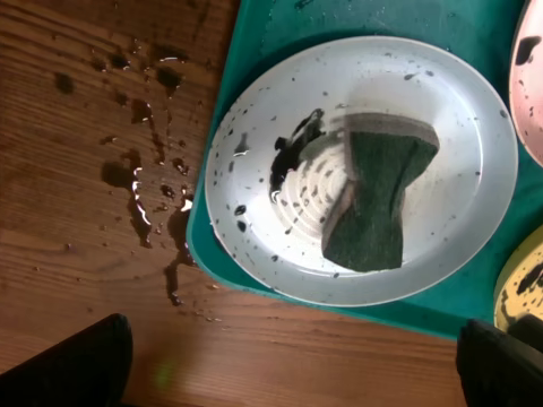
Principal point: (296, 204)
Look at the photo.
**Measured from the camera, what are the coordinates of the sponge along x right, y down, z forward? Please use centimeters.**
(5.0, -3.3, 19.3)

